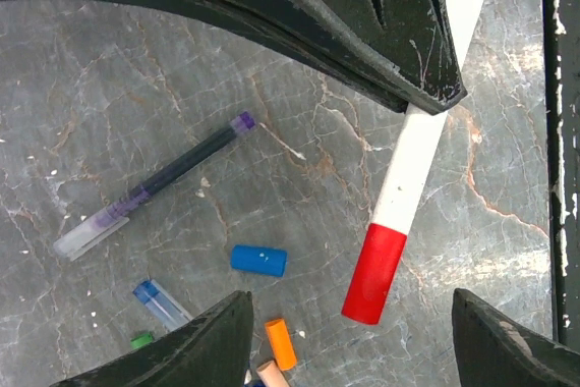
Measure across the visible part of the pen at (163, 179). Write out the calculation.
Real span ≈ 14.2 cm
Endpoints: (60, 254), (251, 117)
Apparent span = sqrt((251 - 60)^2 + (254 - 117)^2) = 235 px
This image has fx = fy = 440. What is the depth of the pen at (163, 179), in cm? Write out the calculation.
Depth = focal length * real span / apparent span = 440 * 14.2 / 235 = 26.6 cm
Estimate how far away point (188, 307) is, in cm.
27.6
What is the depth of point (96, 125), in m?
0.26
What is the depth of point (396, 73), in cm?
11.9
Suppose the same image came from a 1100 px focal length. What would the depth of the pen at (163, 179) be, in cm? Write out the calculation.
Depth = focal length * real span / apparent span = 1100 * 14.2 / 235 = 66.5 cm
